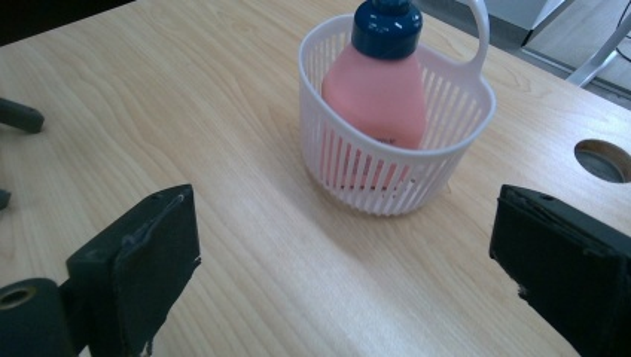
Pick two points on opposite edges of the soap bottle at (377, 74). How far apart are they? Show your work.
True size ≈ 5.8 cm
Edges: (326, 74), (420, 74)
Size in the image = 420 - 326 = 94 px
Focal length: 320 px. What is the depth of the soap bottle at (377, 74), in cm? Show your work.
Depth = focal length × true size / size in the image = 320 × 5.8 / 94 = 19.7 cm
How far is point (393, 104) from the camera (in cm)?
19.2
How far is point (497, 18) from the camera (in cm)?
144.2
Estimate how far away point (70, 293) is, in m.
0.056
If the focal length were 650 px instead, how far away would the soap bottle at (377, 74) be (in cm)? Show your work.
Depth = focal length × true size / size in the image = 650 × 5.8 / 94 = 40.1 cm
